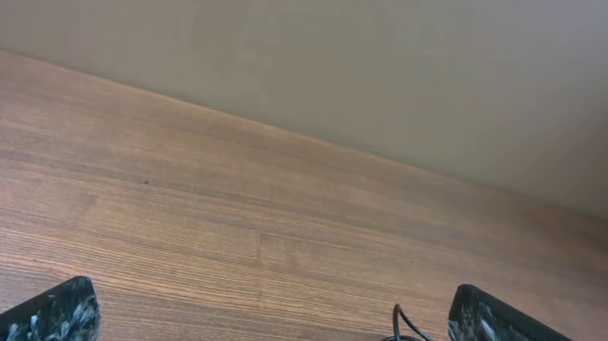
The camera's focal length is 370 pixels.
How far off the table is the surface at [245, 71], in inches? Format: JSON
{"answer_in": 2.9}
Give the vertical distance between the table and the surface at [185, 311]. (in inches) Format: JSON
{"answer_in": 0.0}
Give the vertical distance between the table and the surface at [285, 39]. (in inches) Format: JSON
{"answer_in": 5.5}
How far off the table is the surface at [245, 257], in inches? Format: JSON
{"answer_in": 0.0}
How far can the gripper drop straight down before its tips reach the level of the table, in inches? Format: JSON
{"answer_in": 6.9}
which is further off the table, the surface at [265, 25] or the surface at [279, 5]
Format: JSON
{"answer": "surface at [279, 5]"}
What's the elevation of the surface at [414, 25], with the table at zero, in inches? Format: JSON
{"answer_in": 8.8}
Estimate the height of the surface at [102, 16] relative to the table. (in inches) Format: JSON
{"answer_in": 3.5}
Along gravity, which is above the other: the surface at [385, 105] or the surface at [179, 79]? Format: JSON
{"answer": "surface at [385, 105]"}
